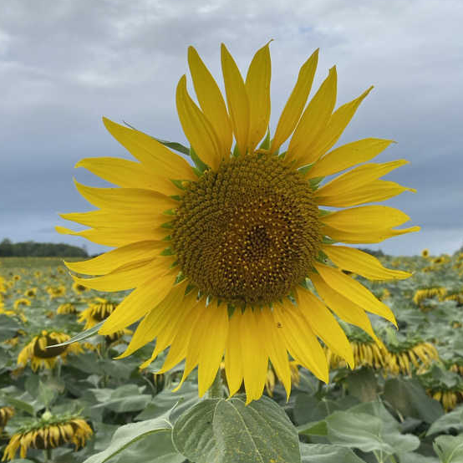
Find the distance between pixel (236, 240) and the camera. I need it in cm.
52.6 centimetres
Does the gap between the lens and pixel (375, 177) exceed 30 centimetres?
yes
Estimate the distance that separates the yellow petal at (211, 100) and the small sunflower at (241, 229). I need it in cm.
8.7 centimetres
Is the yellow petal at (211, 100) more distant from the camera than 71 centimetres?
no
What's the depth of the sunflower petal at (259, 95) in this frame? I need it in cm.
49.4 centimetres
How long would a straight line from pixel (154, 276) to the sunflower petal at (259, 95) be? I need it in cm.
13.8 centimetres
